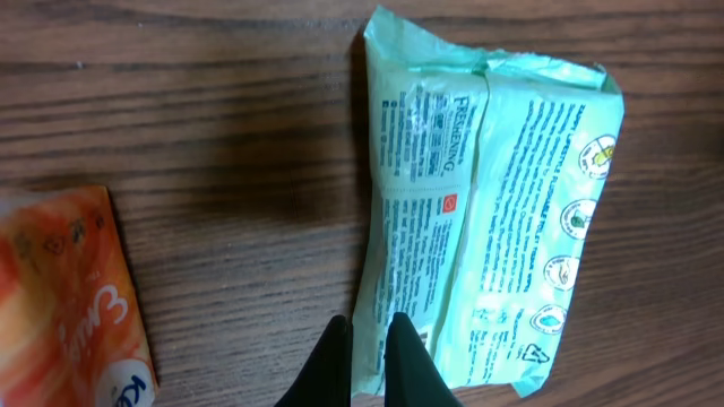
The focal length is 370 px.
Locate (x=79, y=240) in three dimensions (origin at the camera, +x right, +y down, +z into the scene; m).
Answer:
(-0.070, 0.009, 0.090)

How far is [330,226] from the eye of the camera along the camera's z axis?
0.12m

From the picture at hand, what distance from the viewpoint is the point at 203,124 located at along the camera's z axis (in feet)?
0.35

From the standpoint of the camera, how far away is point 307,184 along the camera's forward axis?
0.386ft

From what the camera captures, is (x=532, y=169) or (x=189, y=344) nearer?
(x=532, y=169)

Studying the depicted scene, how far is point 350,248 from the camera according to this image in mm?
127

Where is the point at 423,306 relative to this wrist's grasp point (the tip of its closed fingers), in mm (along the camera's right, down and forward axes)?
(20, -1, 20)

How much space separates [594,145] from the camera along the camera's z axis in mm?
102

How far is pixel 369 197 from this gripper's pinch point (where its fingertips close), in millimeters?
46

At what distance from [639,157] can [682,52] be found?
0.128 ft

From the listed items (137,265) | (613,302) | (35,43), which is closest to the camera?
(35,43)

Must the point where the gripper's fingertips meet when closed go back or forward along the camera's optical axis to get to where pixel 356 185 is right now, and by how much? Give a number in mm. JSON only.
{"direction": "forward", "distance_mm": 26}

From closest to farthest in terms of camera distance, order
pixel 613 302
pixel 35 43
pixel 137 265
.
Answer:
pixel 35 43, pixel 137 265, pixel 613 302

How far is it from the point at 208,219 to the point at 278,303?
37 mm

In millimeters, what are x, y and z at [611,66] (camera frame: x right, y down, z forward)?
(87, -48, 127)

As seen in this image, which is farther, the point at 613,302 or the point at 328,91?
the point at 613,302

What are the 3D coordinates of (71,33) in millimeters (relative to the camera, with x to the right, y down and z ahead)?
(-76, -45, 95)

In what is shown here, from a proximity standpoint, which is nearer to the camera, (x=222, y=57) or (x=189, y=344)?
(x=222, y=57)

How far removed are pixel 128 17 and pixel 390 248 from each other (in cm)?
9.4

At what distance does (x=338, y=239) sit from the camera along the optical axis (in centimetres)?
12.5

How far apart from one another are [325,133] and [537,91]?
0.200 ft

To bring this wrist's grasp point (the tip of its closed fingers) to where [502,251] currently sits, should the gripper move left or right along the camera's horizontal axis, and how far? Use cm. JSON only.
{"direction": "right", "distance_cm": 4.4}

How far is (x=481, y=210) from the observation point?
0.11 m

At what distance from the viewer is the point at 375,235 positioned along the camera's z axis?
11.3cm

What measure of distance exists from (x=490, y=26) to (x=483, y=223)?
0.06 meters

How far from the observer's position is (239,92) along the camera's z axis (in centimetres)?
10.7

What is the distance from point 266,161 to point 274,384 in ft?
0.28
